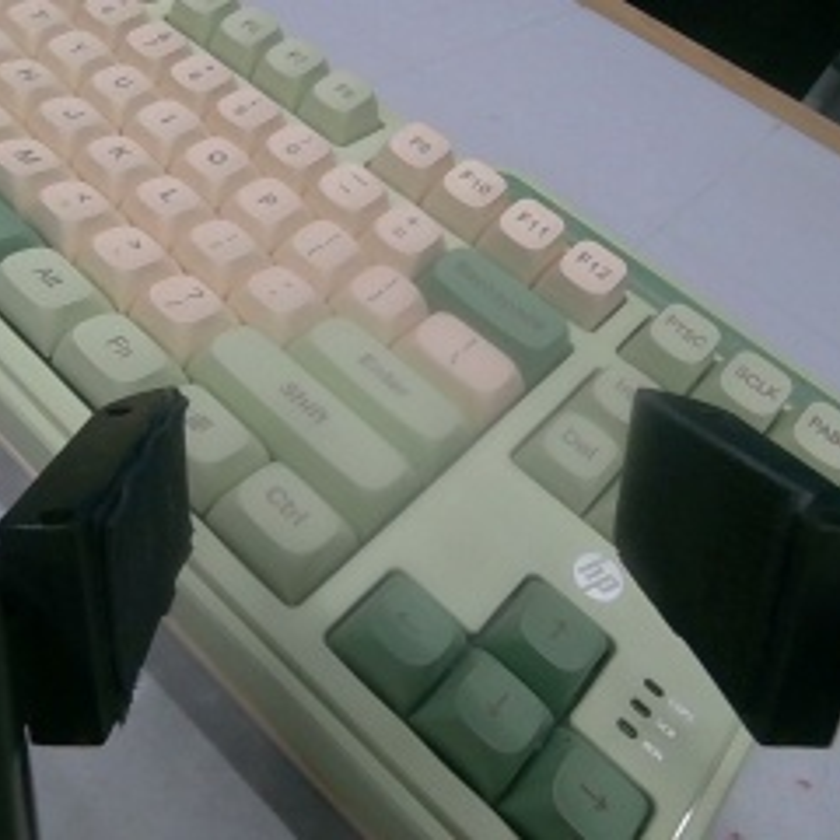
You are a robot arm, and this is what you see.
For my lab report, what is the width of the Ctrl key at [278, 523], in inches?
Approximately 0.9 in.
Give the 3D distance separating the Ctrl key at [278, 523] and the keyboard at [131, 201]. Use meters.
Somewhere around 0.090 m.
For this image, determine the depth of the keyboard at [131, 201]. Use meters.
About 0.178 m.
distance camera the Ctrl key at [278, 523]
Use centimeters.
Its depth is about 13.4 cm.
